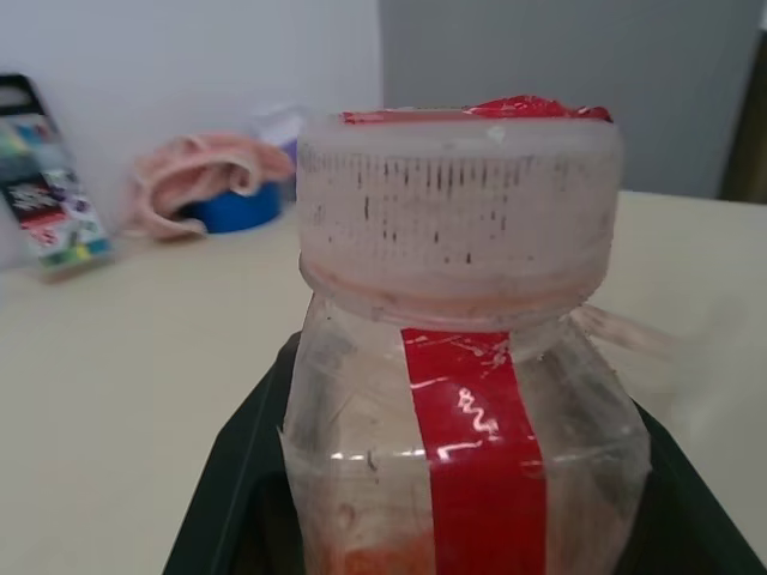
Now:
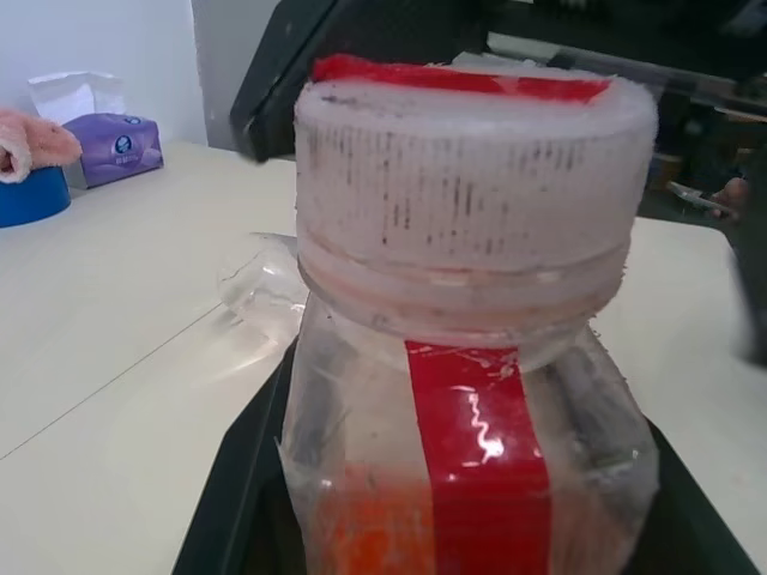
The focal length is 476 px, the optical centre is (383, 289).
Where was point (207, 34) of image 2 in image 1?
[392, 63]
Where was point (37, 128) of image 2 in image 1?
[263, 151]
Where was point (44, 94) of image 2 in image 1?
[266, 124]
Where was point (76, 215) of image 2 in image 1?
[286, 222]
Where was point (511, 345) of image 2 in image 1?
moved
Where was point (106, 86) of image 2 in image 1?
[310, 115]
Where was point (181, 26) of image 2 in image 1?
[370, 59]
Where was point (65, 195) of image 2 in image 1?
[277, 206]
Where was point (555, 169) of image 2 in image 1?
moved
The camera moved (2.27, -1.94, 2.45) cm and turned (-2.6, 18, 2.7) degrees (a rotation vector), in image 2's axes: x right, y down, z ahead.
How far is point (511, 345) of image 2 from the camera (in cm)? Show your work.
In image 1: it moved, so can't triangulate
Depth by eye ≈ 5.9 cm
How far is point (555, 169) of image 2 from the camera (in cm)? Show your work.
In image 1: it moved, so can't triangulate
Depth by eye ≈ 5.6 cm
